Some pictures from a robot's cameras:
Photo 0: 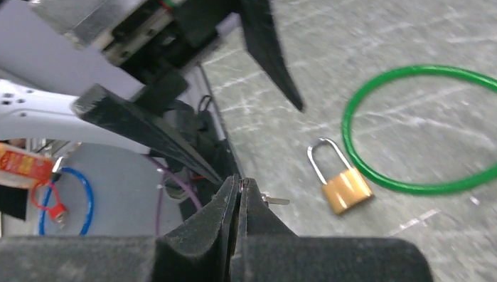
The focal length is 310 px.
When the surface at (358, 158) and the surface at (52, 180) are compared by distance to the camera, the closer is the surface at (358, 158).
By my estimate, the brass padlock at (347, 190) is 16 in from the camera.
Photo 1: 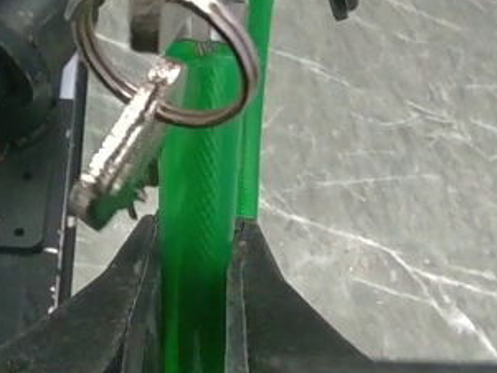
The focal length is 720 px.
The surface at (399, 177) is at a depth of 21 in.
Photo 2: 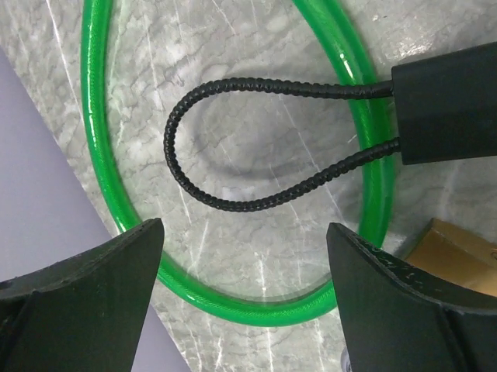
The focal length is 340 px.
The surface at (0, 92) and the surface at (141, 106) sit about 6 in from each other.
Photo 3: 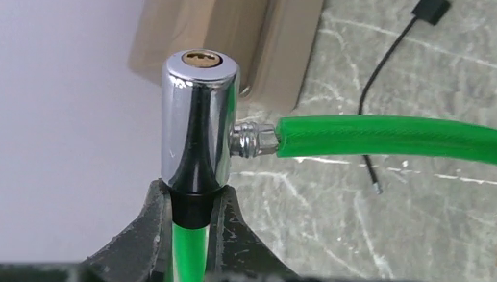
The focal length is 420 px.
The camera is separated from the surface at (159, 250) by 3 in.
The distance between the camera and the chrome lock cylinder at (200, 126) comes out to 4 in.
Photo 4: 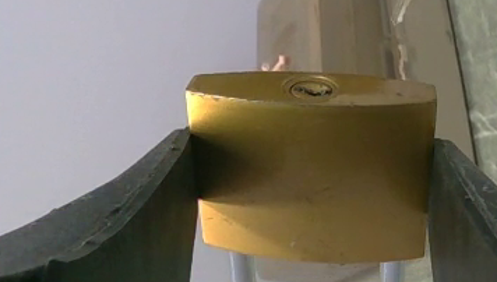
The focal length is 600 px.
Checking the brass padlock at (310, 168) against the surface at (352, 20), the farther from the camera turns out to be the surface at (352, 20).
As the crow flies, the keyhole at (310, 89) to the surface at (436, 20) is 26 in.
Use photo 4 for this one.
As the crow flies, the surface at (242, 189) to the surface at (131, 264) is 2 in.
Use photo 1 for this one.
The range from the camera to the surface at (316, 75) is 22 in.
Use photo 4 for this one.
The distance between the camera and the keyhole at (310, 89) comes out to 5 in.
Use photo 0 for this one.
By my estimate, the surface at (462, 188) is 14 in from the camera.
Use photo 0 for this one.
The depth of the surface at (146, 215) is 23 in.
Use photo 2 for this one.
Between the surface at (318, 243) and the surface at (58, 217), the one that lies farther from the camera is the surface at (58, 217).
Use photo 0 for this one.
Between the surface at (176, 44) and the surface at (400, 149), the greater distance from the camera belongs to the surface at (400, 149).
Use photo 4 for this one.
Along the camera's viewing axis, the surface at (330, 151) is 5 in out.
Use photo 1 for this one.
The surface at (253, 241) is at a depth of 5 in.
